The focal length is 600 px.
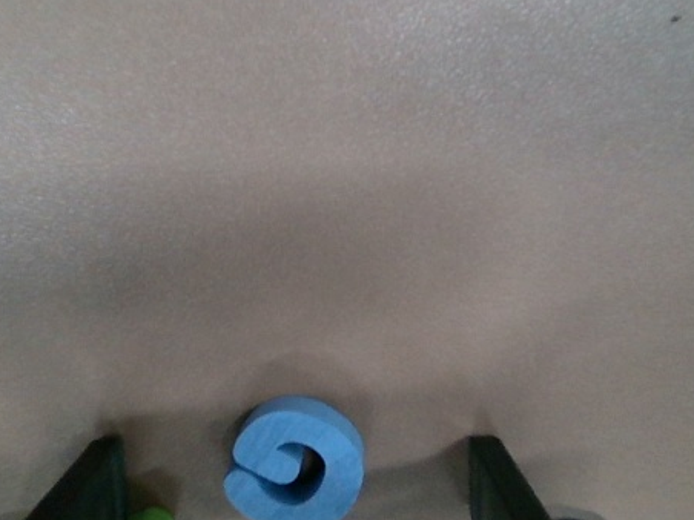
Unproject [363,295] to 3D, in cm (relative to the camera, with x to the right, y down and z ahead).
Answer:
(0.4, 0.8, 13.7)

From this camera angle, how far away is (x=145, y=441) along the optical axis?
0.480 ft

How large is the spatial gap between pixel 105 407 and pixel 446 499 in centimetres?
8.6

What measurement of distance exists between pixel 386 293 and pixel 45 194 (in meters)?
0.081

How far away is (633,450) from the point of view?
0.145 metres

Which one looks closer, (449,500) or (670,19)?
(670,19)

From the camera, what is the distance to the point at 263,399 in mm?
144

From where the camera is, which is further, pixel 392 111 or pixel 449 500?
pixel 449 500

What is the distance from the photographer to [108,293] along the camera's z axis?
138 mm

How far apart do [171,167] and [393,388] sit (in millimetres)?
72

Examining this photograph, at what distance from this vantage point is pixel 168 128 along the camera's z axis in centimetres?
12.9

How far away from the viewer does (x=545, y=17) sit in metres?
0.123

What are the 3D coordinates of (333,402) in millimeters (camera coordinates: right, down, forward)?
(-3, 34, 143)

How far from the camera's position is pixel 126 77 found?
0.126m

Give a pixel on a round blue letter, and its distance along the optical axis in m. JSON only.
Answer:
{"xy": [297, 464], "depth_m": 0.138}

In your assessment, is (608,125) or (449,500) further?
(449,500)

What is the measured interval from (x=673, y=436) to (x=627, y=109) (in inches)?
3.09

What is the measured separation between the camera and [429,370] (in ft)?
0.463
